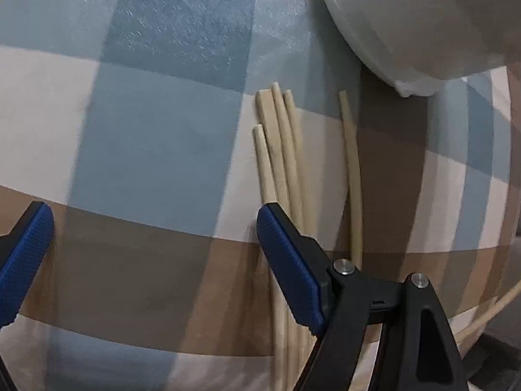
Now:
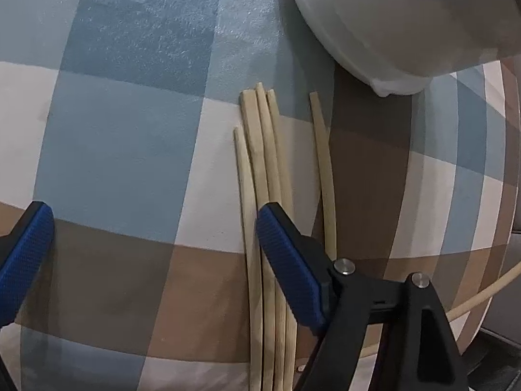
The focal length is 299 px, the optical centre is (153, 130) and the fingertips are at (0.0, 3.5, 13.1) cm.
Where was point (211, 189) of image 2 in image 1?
[247, 184]
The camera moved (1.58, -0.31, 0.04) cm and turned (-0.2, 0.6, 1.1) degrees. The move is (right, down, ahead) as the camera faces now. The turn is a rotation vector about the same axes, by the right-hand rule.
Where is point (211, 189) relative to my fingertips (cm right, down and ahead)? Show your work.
Same point in image 1: (247, 184)
Lens distortion: too large to triangulate
Estimated depth ≈ 12.1 cm
Right of the camera = (x − centre x) × depth / focal length = (211 − 153) × 12.1 / 299 = 2.3 cm
Down from the camera = (y − centre y) × depth / focal length = (189 − 130) × 12.1 / 299 = 2.4 cm
From the fingertips = (right, down, depth) − fingertips = (2.3, 2.4, 12.1) − (0.0, 3.5, 13.1) = (2.3, -1.1, -1.0) cm
Between the fingers? maybe
